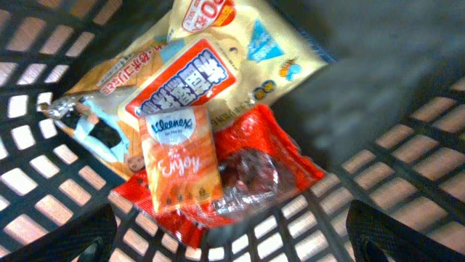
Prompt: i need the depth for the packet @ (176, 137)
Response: The camera is 7 inches from the packet @ (176, 137).

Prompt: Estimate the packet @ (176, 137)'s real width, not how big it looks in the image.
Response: Around 2 inches across.

